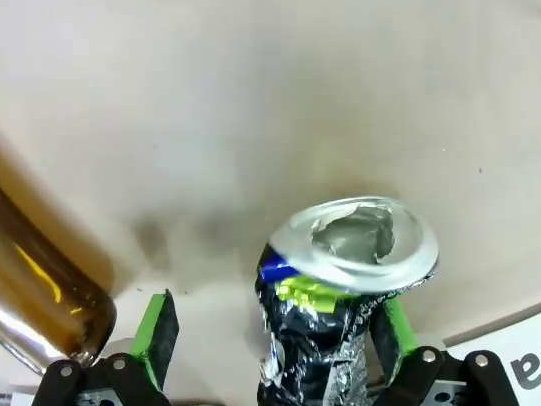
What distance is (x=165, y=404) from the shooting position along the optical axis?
77 millimetres

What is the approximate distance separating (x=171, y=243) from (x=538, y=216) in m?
0.179

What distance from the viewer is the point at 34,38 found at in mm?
110

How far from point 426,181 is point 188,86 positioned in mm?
100

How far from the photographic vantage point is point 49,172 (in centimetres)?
13.7

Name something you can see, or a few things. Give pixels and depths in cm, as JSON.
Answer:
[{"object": "dark crushed can", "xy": [320, 319], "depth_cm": 11.7}]

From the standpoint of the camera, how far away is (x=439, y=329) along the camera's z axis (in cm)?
18.3

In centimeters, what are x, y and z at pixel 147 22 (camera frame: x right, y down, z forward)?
(-4.3, -6.3, 11.1)

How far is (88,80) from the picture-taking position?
4.71 inches

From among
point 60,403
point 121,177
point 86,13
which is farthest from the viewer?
point 121,177

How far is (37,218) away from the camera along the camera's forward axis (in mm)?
148

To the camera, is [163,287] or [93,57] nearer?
[93,57]

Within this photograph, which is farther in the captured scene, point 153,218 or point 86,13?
point 153,218

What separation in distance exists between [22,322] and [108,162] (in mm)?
78

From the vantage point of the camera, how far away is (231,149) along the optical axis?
0.134 m

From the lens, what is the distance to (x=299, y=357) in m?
0.125

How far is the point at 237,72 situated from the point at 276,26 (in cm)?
2.1

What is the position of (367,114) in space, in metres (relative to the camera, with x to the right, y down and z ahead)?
(0.036, -0.032, 0.127)
